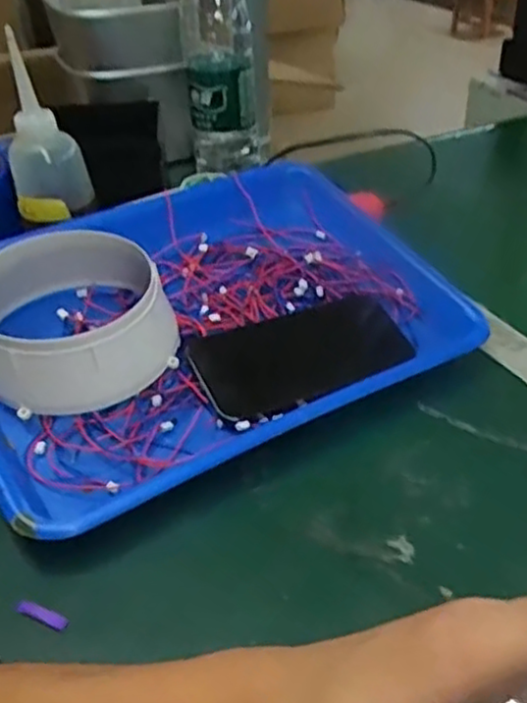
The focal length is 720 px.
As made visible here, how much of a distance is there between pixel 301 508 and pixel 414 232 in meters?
0.735

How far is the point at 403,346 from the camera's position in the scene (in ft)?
1.685

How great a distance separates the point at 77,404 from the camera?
1.427 feet

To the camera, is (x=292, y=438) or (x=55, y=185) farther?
(x=55, y=185)

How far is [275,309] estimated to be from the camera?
0.513 m

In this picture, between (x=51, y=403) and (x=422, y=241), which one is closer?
(x=51, y=403)

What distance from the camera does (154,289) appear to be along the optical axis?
446mm

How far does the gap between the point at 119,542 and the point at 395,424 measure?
179 mm

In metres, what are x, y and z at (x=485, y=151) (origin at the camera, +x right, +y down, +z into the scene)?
(0.303, -0.271, 0.990)

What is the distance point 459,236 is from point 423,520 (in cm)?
75.0

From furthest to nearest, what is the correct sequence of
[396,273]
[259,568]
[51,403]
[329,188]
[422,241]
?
[422,241] → [329,188] → [396,273] → [51,403] → [259,568]

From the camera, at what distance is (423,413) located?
448mm

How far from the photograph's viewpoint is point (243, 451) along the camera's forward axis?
1.338 ft

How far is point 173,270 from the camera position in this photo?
1.773ft

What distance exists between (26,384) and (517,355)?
0.324 meters

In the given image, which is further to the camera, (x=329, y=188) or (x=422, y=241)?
(x=422, y=241)

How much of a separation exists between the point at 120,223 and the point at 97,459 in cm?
19.6

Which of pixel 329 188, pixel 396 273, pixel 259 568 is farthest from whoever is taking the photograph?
pixel 329 188

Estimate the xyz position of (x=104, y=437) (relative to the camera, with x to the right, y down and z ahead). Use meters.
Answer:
(-0.095, 0.052, 0.435)

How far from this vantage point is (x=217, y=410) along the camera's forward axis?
1.454 ft

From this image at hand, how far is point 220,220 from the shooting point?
58.4cm

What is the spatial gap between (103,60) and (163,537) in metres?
0.519

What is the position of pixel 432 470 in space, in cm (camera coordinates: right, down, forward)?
(10.0, 7.1, 41.7)
